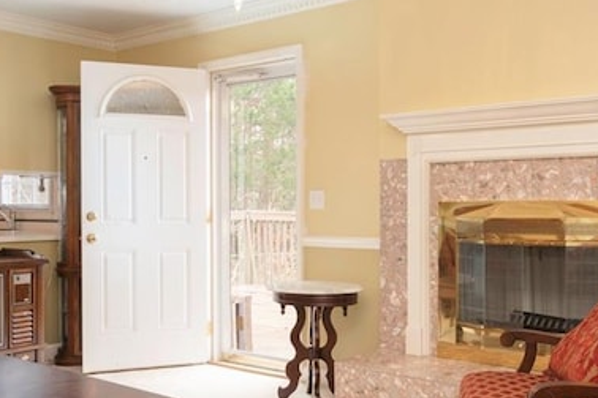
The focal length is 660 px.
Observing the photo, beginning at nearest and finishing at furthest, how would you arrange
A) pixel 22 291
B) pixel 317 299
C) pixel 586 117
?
1. pixel 586 117
2. pixel 317 299
3. pixel 22 291

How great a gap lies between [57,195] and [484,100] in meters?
3.36

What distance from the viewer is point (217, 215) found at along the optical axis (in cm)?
500

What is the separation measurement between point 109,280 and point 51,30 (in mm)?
2012

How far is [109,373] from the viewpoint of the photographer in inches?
182

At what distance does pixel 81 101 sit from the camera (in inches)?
187

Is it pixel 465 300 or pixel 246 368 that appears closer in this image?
pixel 465 300

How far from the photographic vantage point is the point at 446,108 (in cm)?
354

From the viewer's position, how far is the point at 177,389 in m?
4.17

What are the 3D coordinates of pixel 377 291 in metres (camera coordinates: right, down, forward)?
(0.48, 0.57, 4.02)

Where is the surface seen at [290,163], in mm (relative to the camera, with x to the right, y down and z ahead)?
(-59, -253, 4723)

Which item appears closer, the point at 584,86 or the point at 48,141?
the point at 584,86

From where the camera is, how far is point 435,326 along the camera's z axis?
3598 mm

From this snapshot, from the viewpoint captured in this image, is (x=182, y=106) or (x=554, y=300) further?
(x=182, y=106)

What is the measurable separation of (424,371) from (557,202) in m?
1.06

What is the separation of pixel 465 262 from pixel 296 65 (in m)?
1.79

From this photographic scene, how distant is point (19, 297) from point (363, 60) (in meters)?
2.71

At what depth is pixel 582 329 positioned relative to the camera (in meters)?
2.25

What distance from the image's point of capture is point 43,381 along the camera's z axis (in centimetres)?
256

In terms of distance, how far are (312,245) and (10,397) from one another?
7.60 feet

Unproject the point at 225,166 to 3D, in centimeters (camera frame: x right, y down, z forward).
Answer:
(-55, -24, 502)

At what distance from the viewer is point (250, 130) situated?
498 centimetres

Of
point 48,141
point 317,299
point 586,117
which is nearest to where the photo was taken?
point 586,117
